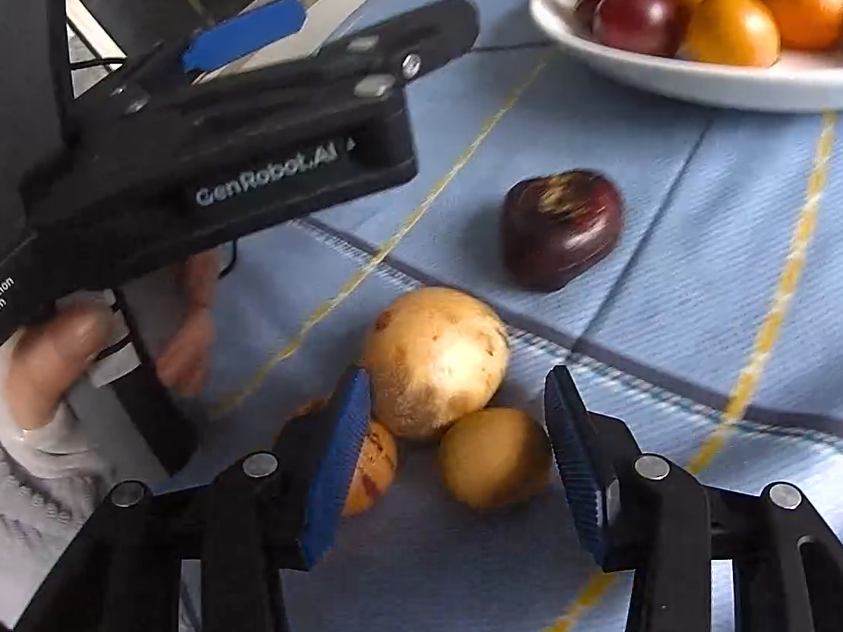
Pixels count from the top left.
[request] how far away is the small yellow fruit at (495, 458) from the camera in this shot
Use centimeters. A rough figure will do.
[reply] About 11 centimeters
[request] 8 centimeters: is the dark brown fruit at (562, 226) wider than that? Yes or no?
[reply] No
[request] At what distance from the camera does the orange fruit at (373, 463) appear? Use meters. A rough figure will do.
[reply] About 0.12 meters
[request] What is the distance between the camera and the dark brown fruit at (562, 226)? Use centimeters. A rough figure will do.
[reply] About 15 centimeters
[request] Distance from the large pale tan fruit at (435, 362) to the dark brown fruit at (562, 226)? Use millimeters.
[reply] About 60 millimeters
